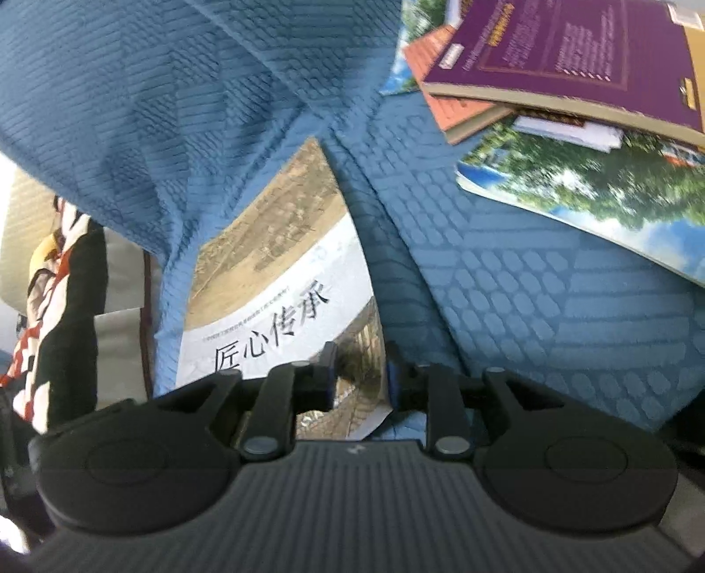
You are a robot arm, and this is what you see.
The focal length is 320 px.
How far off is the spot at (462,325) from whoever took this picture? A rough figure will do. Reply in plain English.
7 in or so.

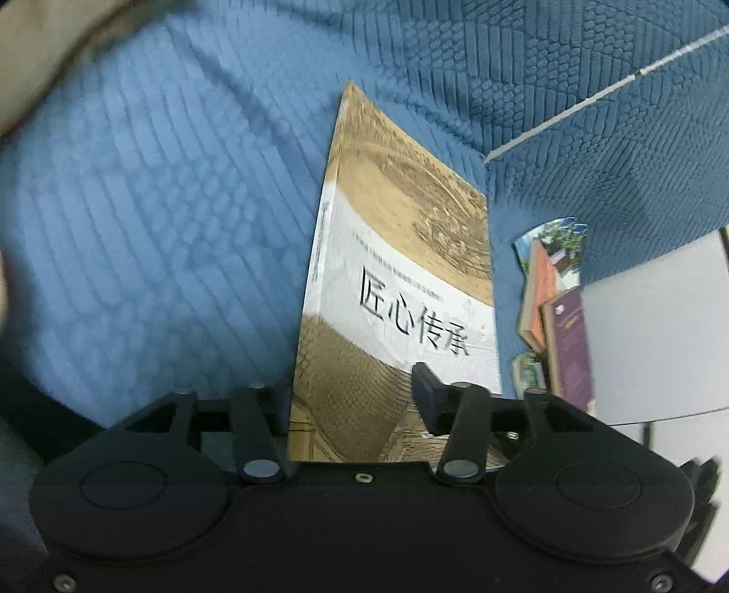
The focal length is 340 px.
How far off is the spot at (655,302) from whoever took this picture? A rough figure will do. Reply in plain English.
20 in or so.

